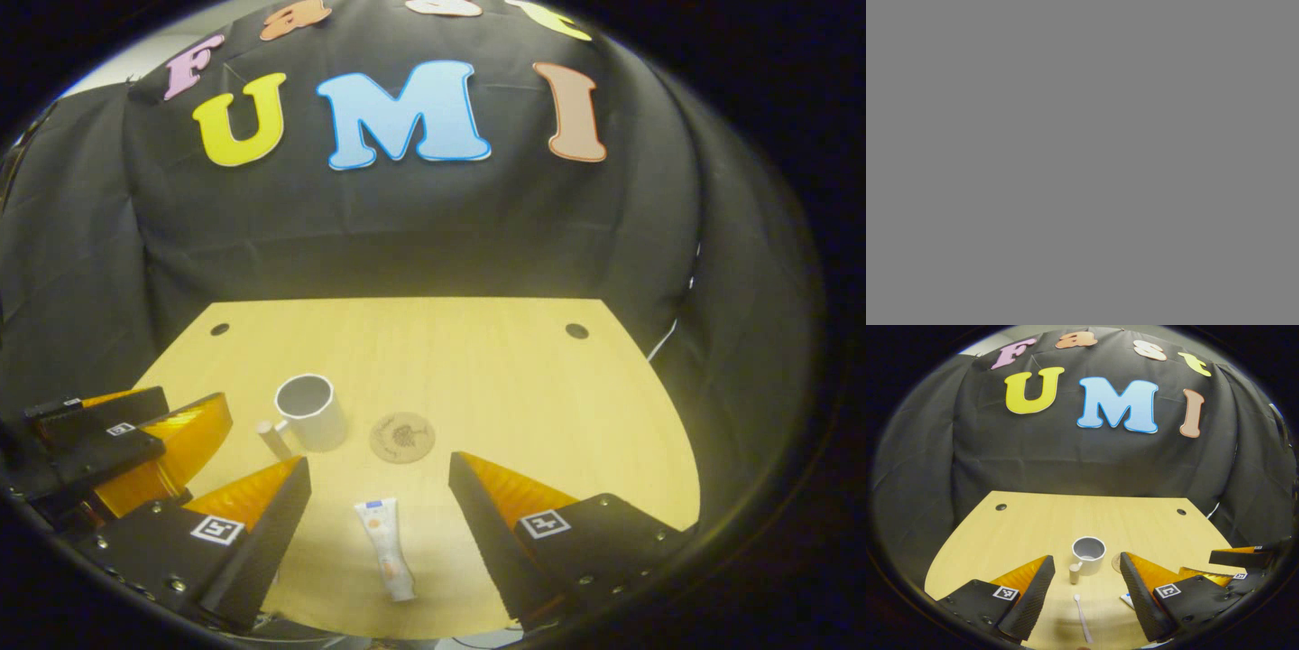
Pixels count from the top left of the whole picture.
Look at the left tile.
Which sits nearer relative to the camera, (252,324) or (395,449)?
(395,449)

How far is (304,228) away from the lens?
619 millimetres

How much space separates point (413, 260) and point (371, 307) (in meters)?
0.160

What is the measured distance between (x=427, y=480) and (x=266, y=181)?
0.764 meters

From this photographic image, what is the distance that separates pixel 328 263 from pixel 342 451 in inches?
20.45

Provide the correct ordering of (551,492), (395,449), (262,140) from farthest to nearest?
1. (262,140)
2. (395,449)
3. (551,492)

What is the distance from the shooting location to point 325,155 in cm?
51.2

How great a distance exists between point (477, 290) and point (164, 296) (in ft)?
3.701

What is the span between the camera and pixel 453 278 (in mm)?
685

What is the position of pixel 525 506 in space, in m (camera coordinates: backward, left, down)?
(-0.085, -0.039, 0.076)

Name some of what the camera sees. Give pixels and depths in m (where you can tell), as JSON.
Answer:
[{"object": "white toothpaste tube", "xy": [385, 546]}, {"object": "light wooden desk", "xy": [486, 379], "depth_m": 0.453}, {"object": "cup", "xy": [311, 410]}, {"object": "round brown coaster", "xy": [402, 437], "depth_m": 0.350}]

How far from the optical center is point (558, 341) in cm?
53.7

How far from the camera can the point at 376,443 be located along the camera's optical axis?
1.116 ft

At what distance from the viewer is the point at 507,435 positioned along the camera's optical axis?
35.5 cm

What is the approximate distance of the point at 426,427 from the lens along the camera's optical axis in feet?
1.197

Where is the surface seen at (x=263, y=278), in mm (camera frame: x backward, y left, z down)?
(-702, 470, -154)

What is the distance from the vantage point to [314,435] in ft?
0.965
